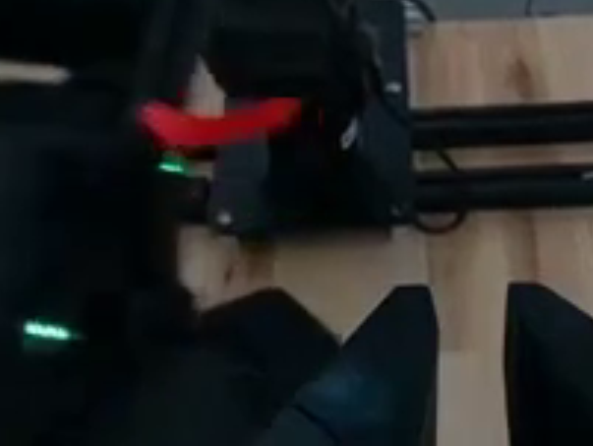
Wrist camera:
the spot at (x=503, y=166) depth (from camera): 616mm
lens-to-spot at (x=494, y=341) distance: 546mm
sensor-to-spot at (x=379, y=205) distance: 583mm
the spot at (x=278, y=270) camera distance: 591mm
